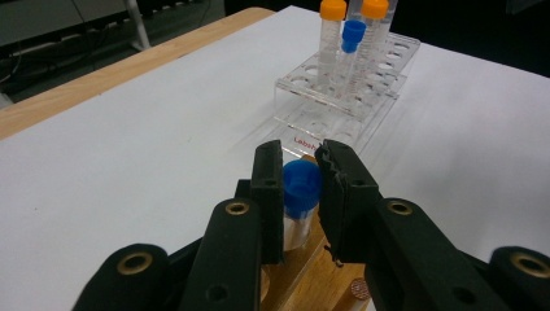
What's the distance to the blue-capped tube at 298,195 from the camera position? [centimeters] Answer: 8.6 cm
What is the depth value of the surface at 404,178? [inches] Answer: 10.2 in
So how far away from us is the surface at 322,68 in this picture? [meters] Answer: 0.256 m
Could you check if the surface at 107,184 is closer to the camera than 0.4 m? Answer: Yes
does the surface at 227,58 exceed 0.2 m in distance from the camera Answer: Yes
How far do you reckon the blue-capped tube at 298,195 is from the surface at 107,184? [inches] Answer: 8.8 in
